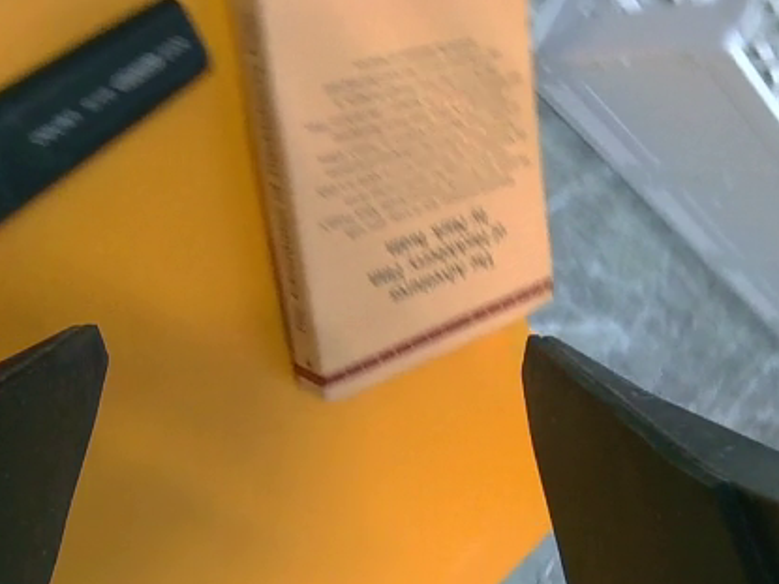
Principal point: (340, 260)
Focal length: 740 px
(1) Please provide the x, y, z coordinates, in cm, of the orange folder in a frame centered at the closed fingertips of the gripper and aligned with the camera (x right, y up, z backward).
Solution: (-1.7, -8.4, -11.1)
